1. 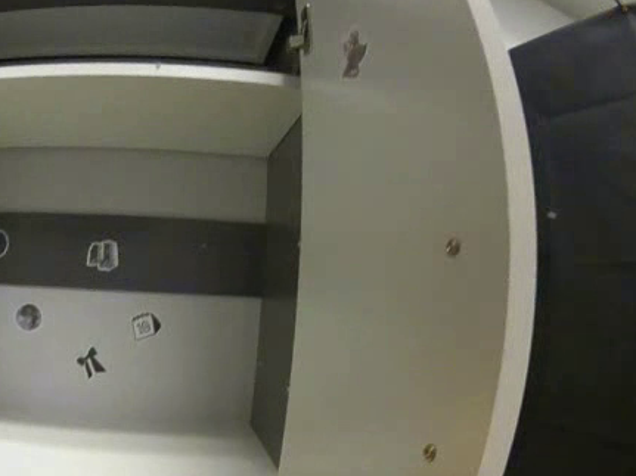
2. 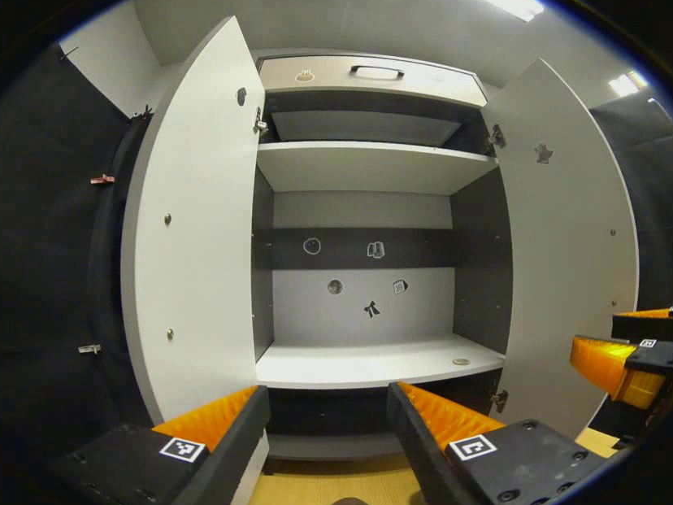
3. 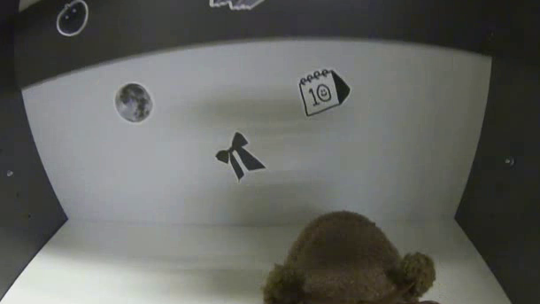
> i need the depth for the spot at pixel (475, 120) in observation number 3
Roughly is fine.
The spot at pixel (475, 120) in observation number 3 sits about 223 millimetres away.
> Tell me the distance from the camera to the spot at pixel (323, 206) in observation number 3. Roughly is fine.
It's roughly 274 millimetres from the lens.
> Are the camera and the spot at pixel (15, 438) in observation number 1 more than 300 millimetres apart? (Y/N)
Y
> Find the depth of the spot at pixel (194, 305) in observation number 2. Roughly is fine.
About 204 millimetres from the camera.
